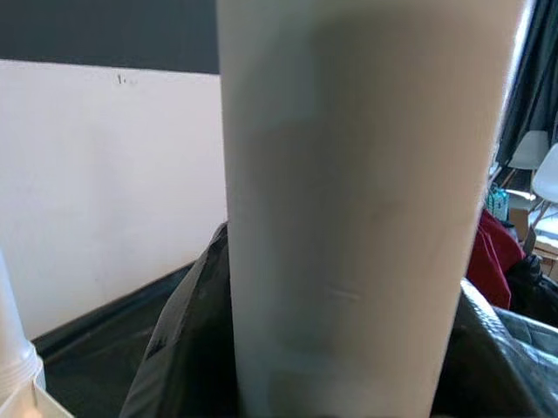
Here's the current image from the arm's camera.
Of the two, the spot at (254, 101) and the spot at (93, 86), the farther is the spot at (93, 86).
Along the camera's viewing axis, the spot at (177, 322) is 2.4 inches out.
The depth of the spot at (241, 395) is 2.5 inches.
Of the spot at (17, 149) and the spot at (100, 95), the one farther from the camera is the spot at (100, 95).
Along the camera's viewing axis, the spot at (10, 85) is 14.7 inches out.
